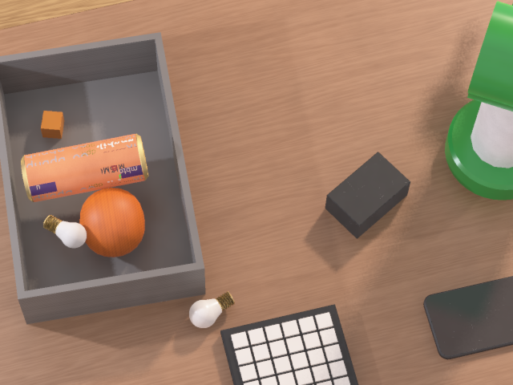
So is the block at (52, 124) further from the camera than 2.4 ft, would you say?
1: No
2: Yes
2
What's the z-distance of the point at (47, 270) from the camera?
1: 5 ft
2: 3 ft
1
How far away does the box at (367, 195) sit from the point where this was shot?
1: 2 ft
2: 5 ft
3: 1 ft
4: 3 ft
2
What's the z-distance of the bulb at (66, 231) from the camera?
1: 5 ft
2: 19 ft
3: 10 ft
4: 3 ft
1
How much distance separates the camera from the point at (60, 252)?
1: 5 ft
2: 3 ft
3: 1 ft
1
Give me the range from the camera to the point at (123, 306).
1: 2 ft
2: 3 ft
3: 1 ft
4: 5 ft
4
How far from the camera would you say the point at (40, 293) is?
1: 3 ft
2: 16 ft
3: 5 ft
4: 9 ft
3
